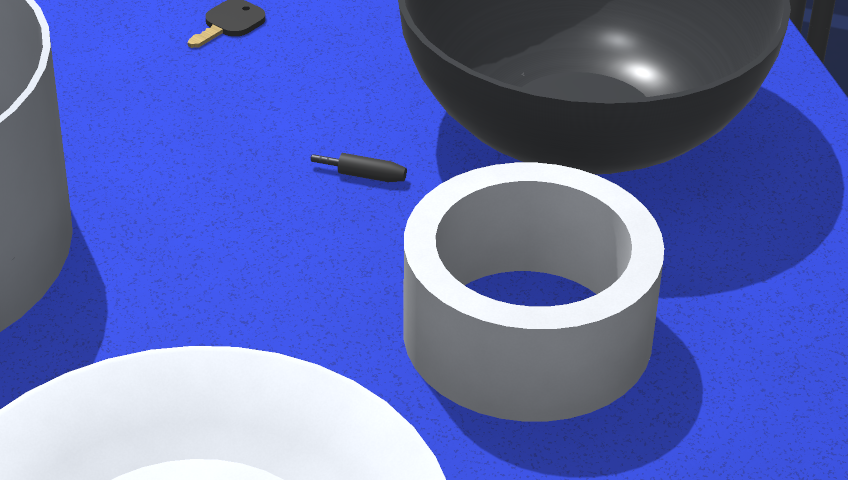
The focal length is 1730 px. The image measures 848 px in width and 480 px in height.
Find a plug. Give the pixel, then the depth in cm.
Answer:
(364, 167), 77.1 cm

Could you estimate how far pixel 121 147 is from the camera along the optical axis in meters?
0.793

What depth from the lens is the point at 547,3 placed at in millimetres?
847

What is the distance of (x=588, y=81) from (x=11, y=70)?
10.63 inches

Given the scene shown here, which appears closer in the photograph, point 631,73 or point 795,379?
point 795,379

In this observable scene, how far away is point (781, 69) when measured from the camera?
0.848 metres

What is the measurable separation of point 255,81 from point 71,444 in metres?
0.257

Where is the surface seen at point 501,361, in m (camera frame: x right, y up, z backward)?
(0.029, -0.045, -0.644)

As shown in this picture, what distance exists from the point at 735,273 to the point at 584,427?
115 mm

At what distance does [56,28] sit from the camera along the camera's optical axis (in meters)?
0.869

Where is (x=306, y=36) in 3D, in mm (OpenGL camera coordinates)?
(-59, 102, -866)

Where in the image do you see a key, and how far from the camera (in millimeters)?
(229, 21), 870 millimeters

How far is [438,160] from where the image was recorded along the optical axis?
0.788 meters

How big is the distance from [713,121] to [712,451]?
0.503ft

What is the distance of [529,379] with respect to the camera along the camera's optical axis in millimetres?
647

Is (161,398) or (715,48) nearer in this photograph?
(161,398)

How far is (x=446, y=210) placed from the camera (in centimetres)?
68.3

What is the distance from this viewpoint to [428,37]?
0.801m

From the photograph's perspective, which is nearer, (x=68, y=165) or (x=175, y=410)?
(x=175, y=410)
